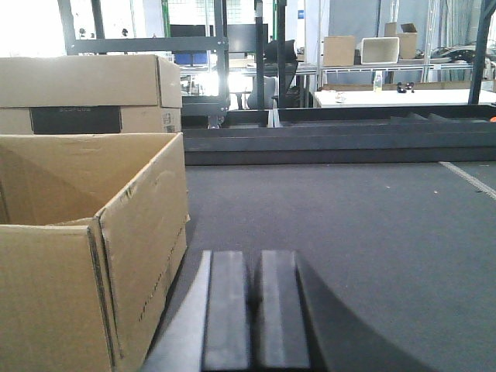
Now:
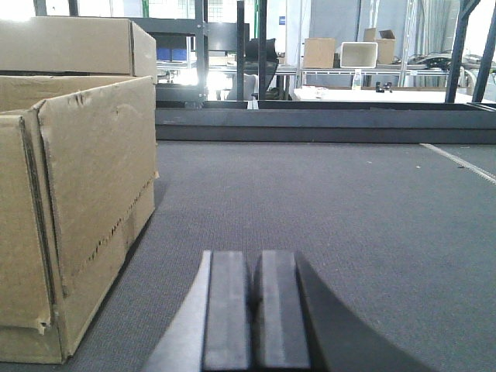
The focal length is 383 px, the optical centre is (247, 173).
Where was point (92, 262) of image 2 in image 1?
[141, 321]
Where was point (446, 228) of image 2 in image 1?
[460, 265]
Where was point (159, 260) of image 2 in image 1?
hidden
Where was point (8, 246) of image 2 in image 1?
[78, 325]
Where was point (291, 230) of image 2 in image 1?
hidden
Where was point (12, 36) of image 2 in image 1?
[49, 74]
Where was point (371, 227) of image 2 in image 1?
[388, 265]
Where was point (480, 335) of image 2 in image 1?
out of view
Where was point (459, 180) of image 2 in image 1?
[476, 208]
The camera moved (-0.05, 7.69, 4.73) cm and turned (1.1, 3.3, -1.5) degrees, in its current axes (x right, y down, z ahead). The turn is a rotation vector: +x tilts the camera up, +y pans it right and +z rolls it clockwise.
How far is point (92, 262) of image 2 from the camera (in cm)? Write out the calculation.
Match in image 1: (141, 321)
Lens distortion: small
Without the rotation = (141, 321) rotated by (-1.1, -3.3, 1.5) degrees = (112, 329)
Shift in y = 329 - 262 = 67 px
Pixels from centre = 329 - 173 = 156 px
Depth = (focal length · move down - pixels from centre · move ahead) / shift = (383 · 7.69 - 156 · 4.73) / 67 = (2945.27 - 737.88) / 67 = 2207.39 / 67 = 32.9 cm
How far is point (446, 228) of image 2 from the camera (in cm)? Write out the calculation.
Match in image 1: (460, 265)
Lens distortion: small
Without the rotation = (460, 265) rotated by (-1.1, -3.3, 1.5) degrees = (430, 275)
Shift in y = 275 - 228 = 47 px
Pixels from centre = 275 - 173 = 102 px
Depth = (focal length · move down - pixels from centre · move ahead) / shift = (383 · 7.69 - 102 · 4.73) / 47 = (2945.27 - 482.46) / 47 = 2462.81 / 47 = 52.4 cm
